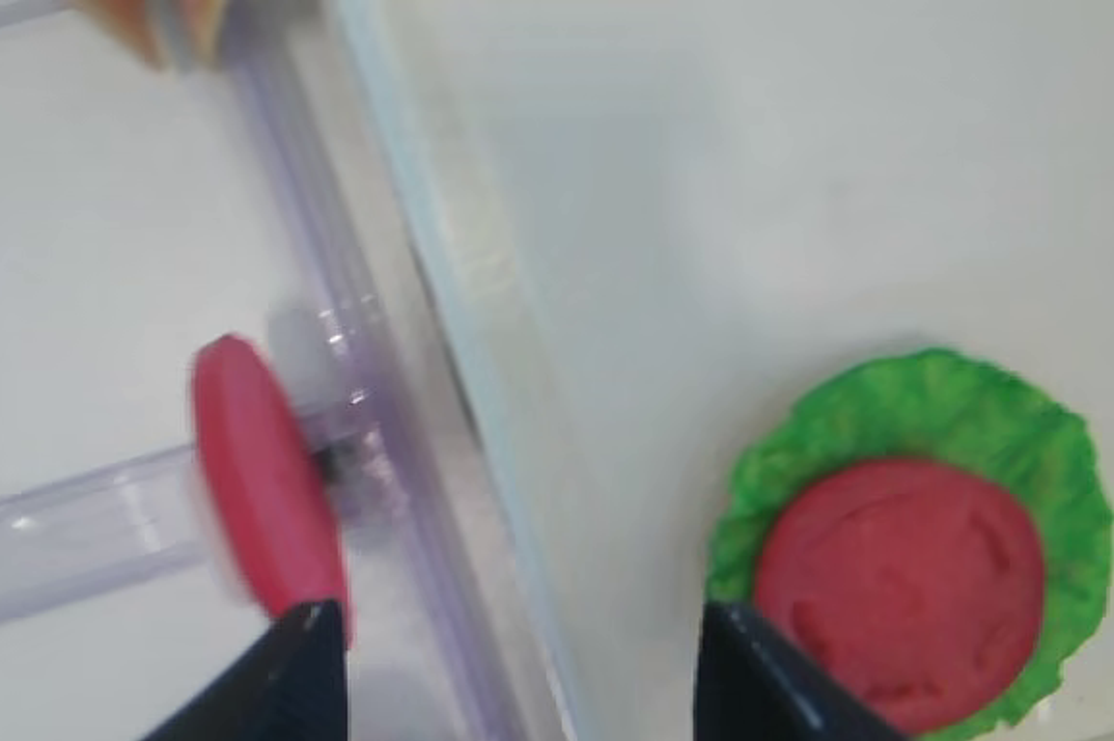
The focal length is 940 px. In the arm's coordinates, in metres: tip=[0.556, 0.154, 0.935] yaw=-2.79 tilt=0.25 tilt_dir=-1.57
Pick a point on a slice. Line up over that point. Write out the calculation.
Slice: pixel (898, 570)
Spot straight below the gripper: (468, 445)
Gap right in the image ≈ 0.113 m
Gap up in the image ≈ -0.031 m
Image right, in the arm's axes = (cos(yaw), sin(yaw)) = (cos(-2.79), sin(-2.79)) = (-0.939, -0.344)
Image up, in the arm's axes = (-sin(yaw), cos(yaw)) = (0.344, -0.939)
Move = gap right · image right + gap up · image up = 0.113 · (-0.939, -0.344) + (-0.031) · (0.344, -0.939) = (-0.117, -0.010) m
Goal = tip + move = (0.556, 0.154) + (-0.117, -0.010) = (0.439, 0.144) m
Distance to move = √((-0.117)² + (-0.010)²) = 0.117 m
Lined up before moving (within 0.02 m)? 0.117 ≥ 0.02, so no
